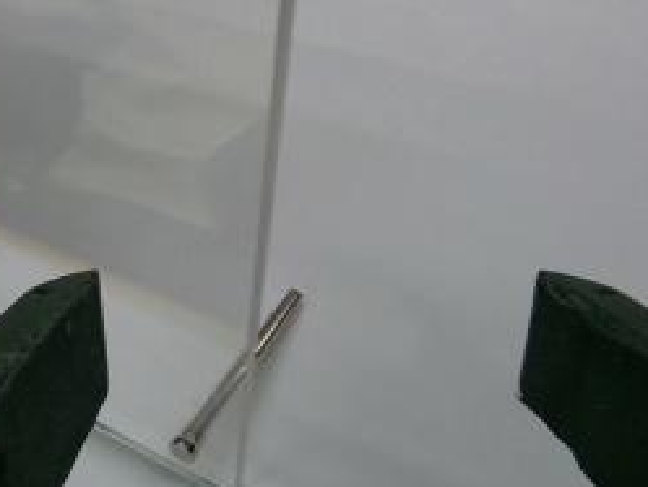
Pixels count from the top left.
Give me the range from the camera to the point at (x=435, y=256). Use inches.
8.3in
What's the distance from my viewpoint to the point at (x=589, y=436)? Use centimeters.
8.8cm
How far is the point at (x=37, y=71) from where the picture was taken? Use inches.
11.1in
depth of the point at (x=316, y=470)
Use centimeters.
15.2cm
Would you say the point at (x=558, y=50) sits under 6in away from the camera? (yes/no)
No
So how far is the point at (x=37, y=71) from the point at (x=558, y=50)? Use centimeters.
27.4cm
